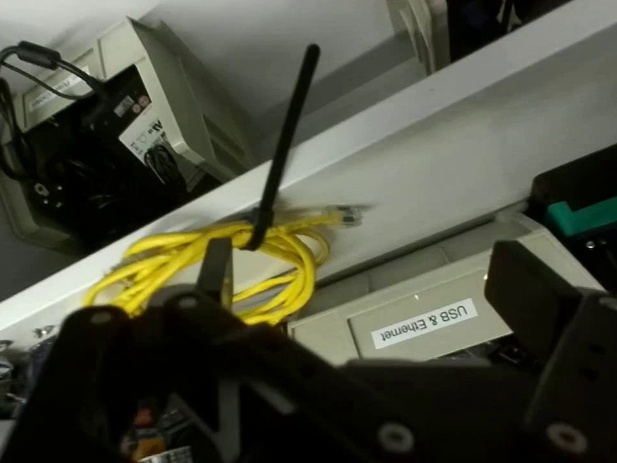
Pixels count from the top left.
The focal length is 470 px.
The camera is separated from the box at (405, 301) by 32.2 cm.
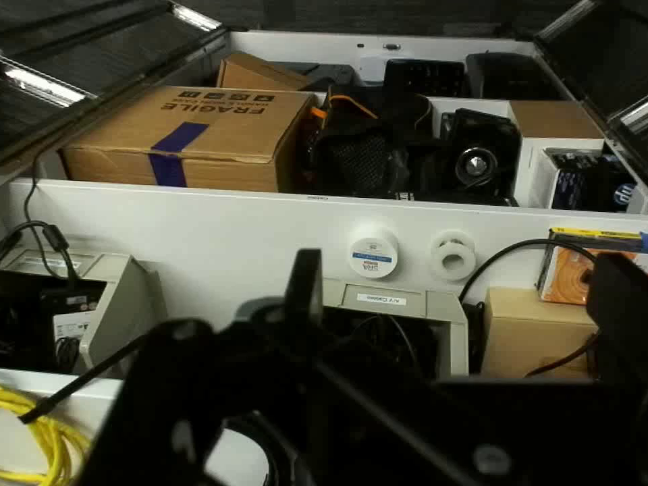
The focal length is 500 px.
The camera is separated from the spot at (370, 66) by 137.6 cm.
